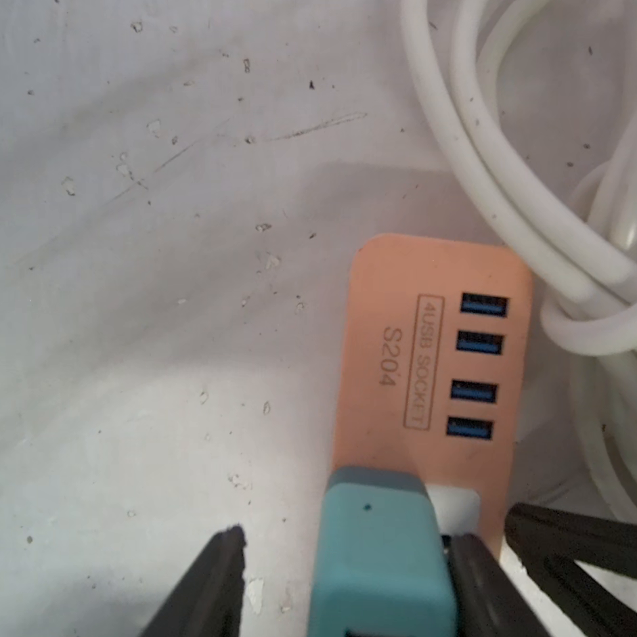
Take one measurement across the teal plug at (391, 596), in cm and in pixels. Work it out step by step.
True size ≈ 2.5 cm
Edges: (312, 588), (455, 603)
Size in pixels = sqrt((455 - 312)^2 + (603 - 588)^2) = 144 px
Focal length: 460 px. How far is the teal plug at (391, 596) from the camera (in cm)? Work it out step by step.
Depth = focal length * true size / size in pixels = 460 * 2.5 / 144 = 8.0 cm
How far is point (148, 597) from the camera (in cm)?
15.8
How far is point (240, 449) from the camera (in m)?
0.154
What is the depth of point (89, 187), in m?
0.149
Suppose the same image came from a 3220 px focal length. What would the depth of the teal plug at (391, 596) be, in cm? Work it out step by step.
Depth = focal length * true size / size in pixels = 3220 * 2.5 / 144 = 55.9 cm
